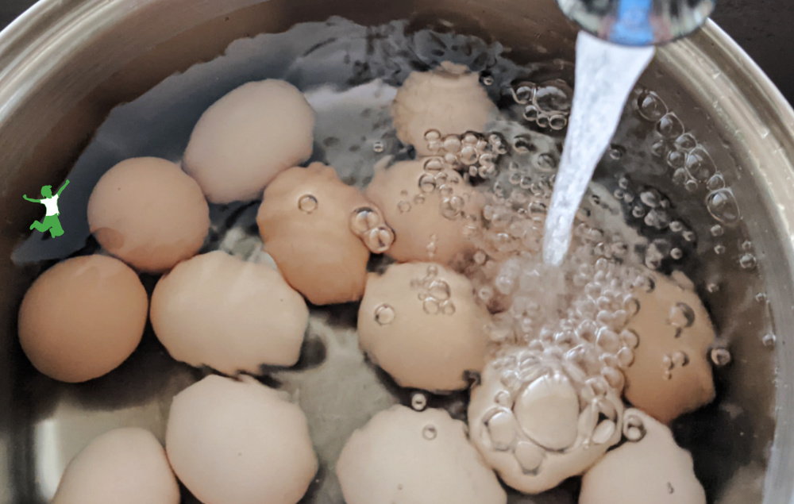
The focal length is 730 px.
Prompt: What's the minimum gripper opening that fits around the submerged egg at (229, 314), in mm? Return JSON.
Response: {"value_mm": 41}

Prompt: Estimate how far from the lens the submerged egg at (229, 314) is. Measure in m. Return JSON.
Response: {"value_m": 0.260}

